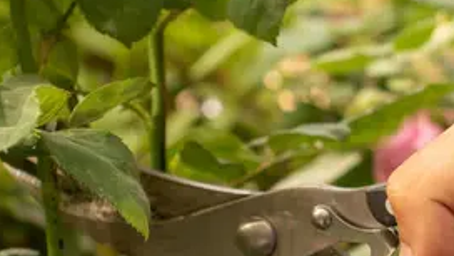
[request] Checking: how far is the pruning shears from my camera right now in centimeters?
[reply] 56.2 cm
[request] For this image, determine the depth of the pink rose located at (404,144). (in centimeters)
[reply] 85.6 cm
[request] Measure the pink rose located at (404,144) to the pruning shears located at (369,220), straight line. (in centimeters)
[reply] 29.6 cm
